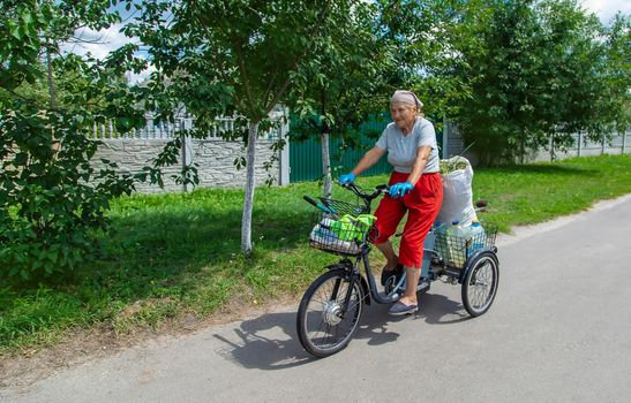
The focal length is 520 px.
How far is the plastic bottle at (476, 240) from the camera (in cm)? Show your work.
Edge pixels: (477, 221), (474, 253)
Real size ≈ 27.1 cm
Size in the image = sqrt((477 - 474)^2 + (253 - 221)^2) = 32 px
Depth = focal length * real size / size in the image = 520 * 27.1 / 32 = 440.4 cm
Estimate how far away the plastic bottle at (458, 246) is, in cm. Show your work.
Edge pixels: (457, 224), (456, 267)
Real size ≈ 35.4 cm
Size in the image = sqrt((457 - 456)^2 + (267 - 224)^2) = 43 px
Depth = focal length * real size / size in the image = 520 * 35.4 / 43 = 428.1 cm
